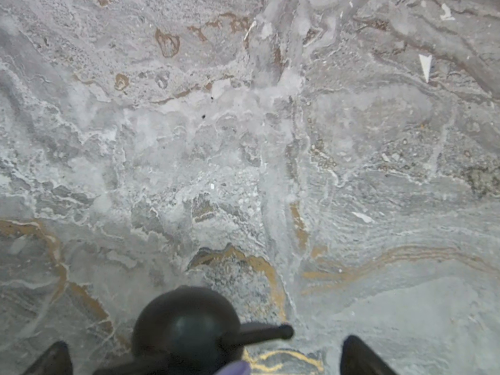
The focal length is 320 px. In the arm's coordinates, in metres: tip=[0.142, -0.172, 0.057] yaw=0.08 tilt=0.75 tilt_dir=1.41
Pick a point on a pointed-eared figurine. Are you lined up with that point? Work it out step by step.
Pointed-eared figurine: at (182, 331)
Going straight down, the gripper lands at: (201, 345)
Gap right in the picture ≈ -0.006 m
Gap up in the picture ≈ 0.003 m
Picture right, in the arm's axes = (cos(yaw), sin(yaw)) = (cos(0.08), sin(0.08)) = (0.997, 0.080)
Picture up, in the arm's axes = (-sin(yaw), cos(yaw)) = (-0.080, 0.997)
Move = gap right × picture right + gap up × picture up = -0.006 × (0.997, 0.080) + 0.003 × (-0.080, 0.997) = (-0.006, 0.003) m
New position = tip + move = (0.142, -0.172) + (-0.006, 0.003) = (0.136, -0.169) m
Length of the move = √((-0.006)² + 0.003²) = 0.007 m
Lined up (within 0.02 m)? 0.007 < 0.02, so yes
